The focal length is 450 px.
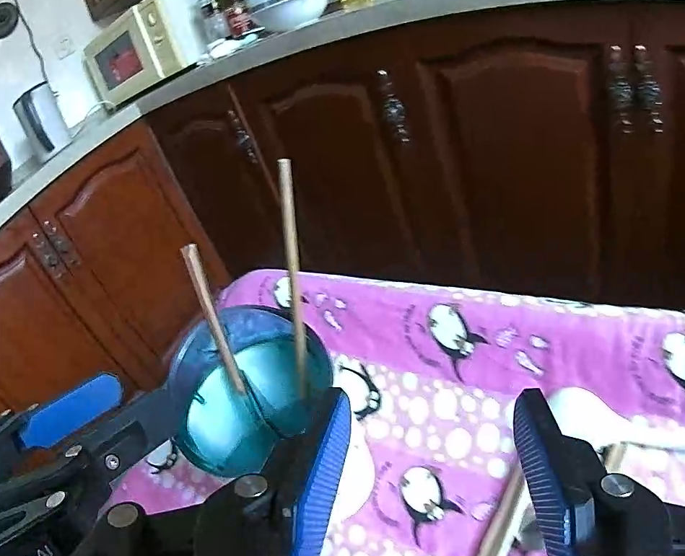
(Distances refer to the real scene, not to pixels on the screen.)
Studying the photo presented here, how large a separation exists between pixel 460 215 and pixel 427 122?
0.675 ft

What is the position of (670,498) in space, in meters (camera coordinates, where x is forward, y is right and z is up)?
(0.208, 0.211, -0.149)

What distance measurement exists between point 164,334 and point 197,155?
1.761 feet

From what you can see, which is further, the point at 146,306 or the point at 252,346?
the point at 146,306

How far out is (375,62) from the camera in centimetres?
72.5

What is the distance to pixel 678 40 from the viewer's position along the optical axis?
431 millimetres

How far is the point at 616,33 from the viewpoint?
0.482 metres

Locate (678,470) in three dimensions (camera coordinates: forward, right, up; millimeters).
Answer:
(219, 224, -135)

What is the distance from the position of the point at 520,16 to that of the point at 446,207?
0.412 meters

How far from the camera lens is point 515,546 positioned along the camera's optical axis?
0.238 m

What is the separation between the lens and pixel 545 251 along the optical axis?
81.1cm

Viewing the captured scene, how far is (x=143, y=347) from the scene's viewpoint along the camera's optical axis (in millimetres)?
1219

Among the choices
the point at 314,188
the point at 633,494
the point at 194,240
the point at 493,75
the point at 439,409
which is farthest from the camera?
the point at 194,240

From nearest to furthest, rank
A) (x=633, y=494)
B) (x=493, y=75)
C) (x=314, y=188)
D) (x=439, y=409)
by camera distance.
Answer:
(x=633, y=494) < (x=439, y=409) < (x=493, y=75) < (x=314, y=188)

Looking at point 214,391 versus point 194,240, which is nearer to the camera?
point 214,391

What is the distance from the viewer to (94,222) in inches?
41.88

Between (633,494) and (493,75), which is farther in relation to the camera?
(493,75)

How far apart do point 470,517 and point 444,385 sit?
0.117 metres

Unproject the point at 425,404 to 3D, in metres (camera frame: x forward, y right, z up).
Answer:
(0.357, 0.067, -0.106)

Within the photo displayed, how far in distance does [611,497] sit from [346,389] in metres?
0.345

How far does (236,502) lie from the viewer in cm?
7.7

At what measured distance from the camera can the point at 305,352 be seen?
302 millimetres

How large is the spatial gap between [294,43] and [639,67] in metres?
0.599
